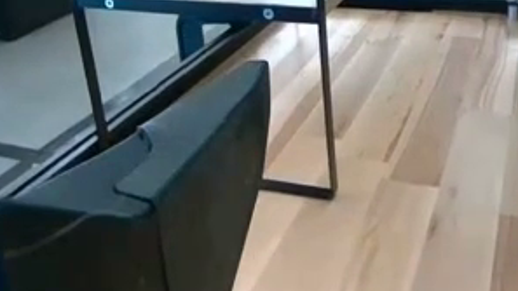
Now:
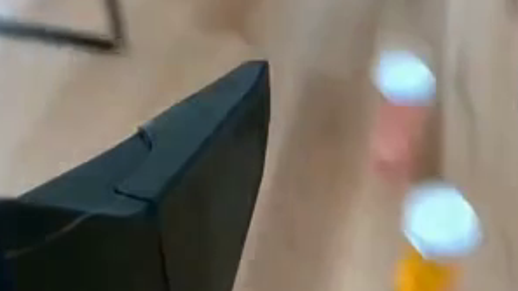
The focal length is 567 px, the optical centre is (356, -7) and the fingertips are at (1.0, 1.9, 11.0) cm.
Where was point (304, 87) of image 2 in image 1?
[498, 228]
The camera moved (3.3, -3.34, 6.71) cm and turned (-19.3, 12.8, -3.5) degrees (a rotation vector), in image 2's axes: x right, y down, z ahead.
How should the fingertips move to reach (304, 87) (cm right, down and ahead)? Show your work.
Same point in image 1: (498, 228)
Lens distortion: small
Corrected for the turn = (498, 228) rotated by (19.3, -12.8, 3.5) degrees = (354, 25)
Shift in y = 25 - 87 = -62 px
Pixels from centre = 25 - (-7) = 32 px
Depth = (focal length × move down - pixels from centre × move ahead) / shift = (567 × (-3.34) - 32 × 6.71) / (-62) = (-1893.78 - 214.72) / (-62) = -2108.5 / (-62) = 34.0 cm
Right of the camera = (x - centre x) × depth / focal length = (304 - 356) × 34.0 / 567 = -3.1 cm
Down from the camera = (y - centre y) × depth / focal length = (87 - (-7)) × 34.0 / 567 = 5.6 cm
From the fingertips = (right, down, depth) - fingertips = (-3.1, 5.6, 34.0) - (1.0, 1.9, 11.0) = (-4.1, 3.7, 23.0) cm
Would the fingertips close on that exact spot? no
